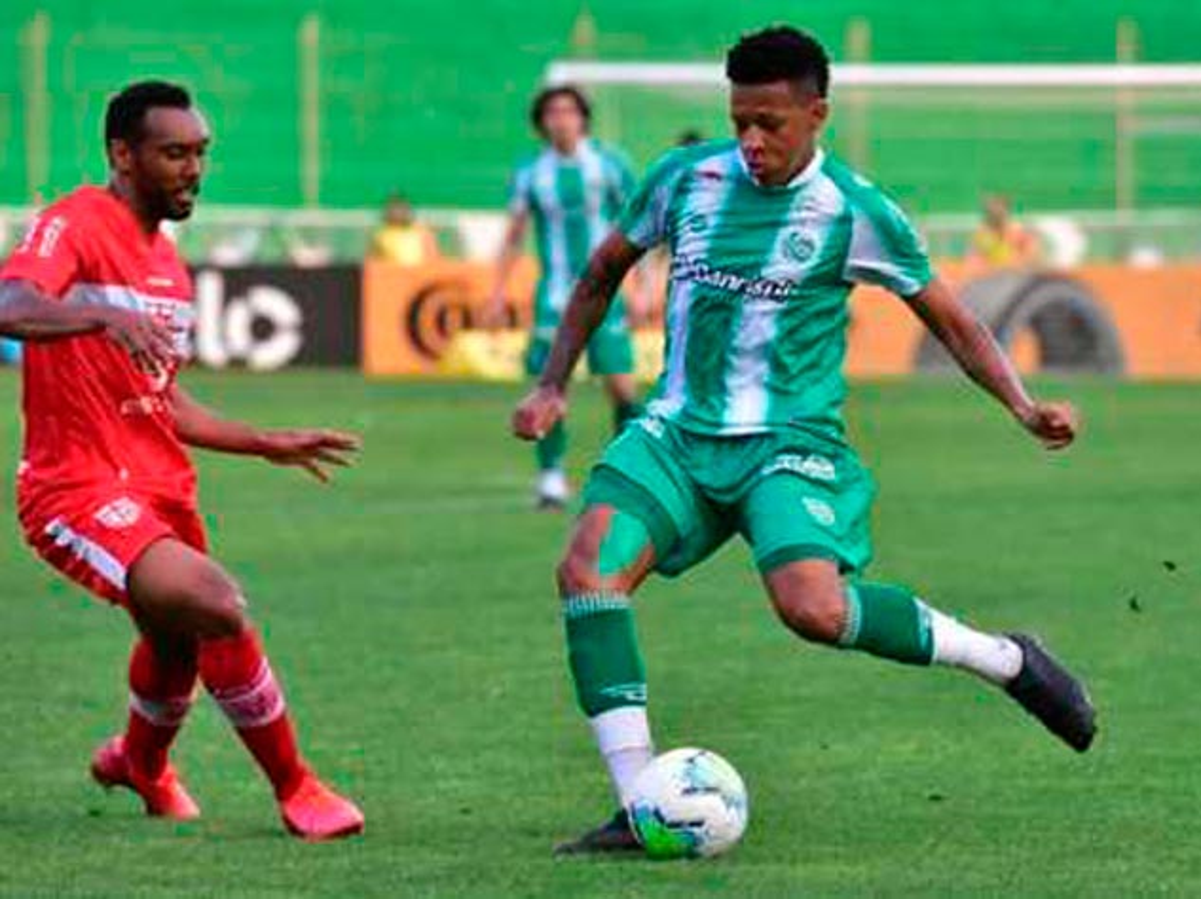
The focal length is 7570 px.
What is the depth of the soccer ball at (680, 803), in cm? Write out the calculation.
Edges: (626, 806), (749, 805)
True span ≈ 28.3 cm
Span in the image = √((749 - 626)² + (806 - 805)²) = 123 px
Depth = focal length × true span / span in the image = 7570 × 28.3 / 123 = 1741.7 cm
